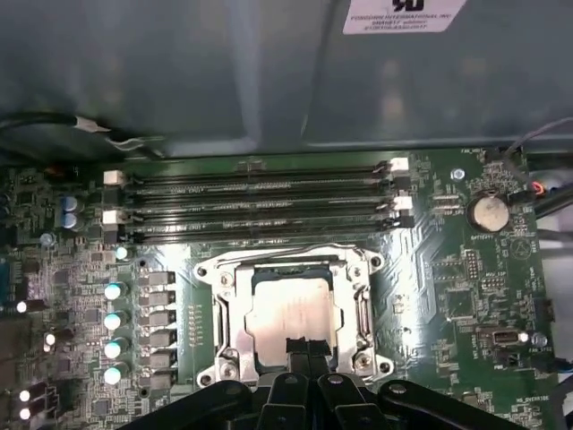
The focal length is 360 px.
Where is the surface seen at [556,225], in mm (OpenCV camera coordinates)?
(169, 4, 219)

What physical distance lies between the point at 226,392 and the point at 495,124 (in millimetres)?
176

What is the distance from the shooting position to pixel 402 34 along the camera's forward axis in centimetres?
10.3

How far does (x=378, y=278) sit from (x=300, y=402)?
0.110m

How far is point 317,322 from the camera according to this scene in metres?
0.183

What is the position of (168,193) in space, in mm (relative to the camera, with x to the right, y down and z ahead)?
(-64, -14, 193)

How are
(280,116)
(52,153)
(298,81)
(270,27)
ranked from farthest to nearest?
(52,153) > (280,116) > (298,81) > (270,27)

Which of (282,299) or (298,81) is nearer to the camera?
(298,81)

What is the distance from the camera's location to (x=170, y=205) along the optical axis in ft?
0.632

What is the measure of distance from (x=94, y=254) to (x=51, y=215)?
0.108 ft

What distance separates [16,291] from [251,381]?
13.3 cm

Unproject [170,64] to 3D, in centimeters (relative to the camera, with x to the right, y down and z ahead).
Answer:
(-3.8, -5.1, 11.5)

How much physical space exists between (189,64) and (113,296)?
125mm

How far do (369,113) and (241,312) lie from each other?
4.57 inches

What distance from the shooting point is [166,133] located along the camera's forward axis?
0.573 feet

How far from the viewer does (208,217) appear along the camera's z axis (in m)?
0.194

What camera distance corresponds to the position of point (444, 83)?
13.3 centimetres

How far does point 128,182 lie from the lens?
0.184 meters

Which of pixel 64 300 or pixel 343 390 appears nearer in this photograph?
pixel 343 390

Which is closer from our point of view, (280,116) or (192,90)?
(192,90)

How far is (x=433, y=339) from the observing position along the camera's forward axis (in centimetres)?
19.2

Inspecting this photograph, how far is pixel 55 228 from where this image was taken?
192 mm

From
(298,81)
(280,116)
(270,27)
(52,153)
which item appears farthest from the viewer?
(52,153)
